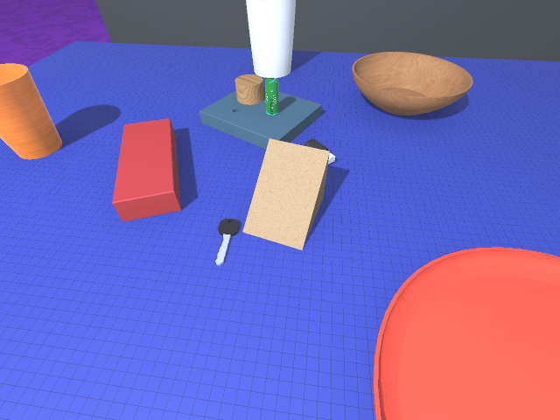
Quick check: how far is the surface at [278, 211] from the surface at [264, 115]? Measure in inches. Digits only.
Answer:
7.0
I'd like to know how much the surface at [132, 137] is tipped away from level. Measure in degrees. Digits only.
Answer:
0
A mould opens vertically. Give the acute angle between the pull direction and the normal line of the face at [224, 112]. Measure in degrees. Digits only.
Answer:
0
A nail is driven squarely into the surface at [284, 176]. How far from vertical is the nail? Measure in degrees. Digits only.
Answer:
40
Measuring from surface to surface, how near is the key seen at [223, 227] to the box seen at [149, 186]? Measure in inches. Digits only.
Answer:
1.8
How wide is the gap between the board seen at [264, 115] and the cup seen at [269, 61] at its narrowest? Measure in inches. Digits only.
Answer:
2.6
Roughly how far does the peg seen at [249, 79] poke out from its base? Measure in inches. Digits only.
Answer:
1.1
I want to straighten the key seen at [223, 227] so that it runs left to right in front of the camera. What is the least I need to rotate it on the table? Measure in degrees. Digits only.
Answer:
84
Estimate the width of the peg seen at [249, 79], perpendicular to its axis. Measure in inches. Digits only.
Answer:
1.5
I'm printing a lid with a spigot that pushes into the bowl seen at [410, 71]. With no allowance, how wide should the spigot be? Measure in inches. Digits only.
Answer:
6.1
